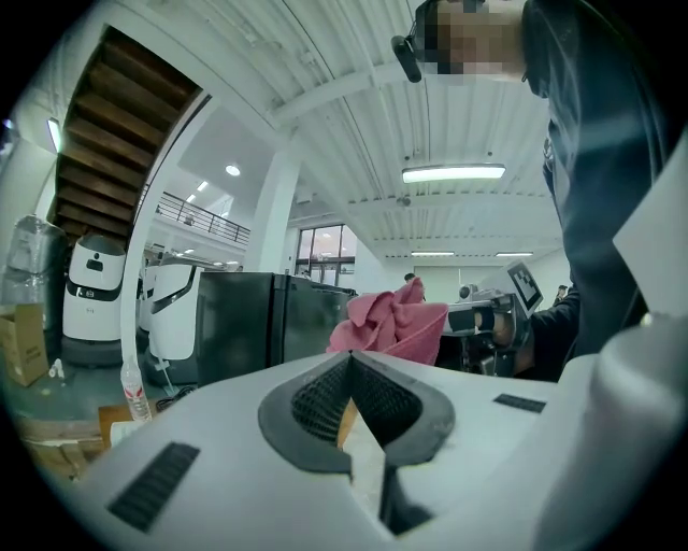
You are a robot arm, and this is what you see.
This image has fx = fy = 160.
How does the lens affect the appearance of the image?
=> The wide-angle lens visibly curves straight lines and leaves the corners of the image dark.
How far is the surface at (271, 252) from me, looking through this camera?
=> 128 cm.
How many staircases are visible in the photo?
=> There is one staircase visible.
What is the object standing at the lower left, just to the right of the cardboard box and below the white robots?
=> A clear plastic bottle.
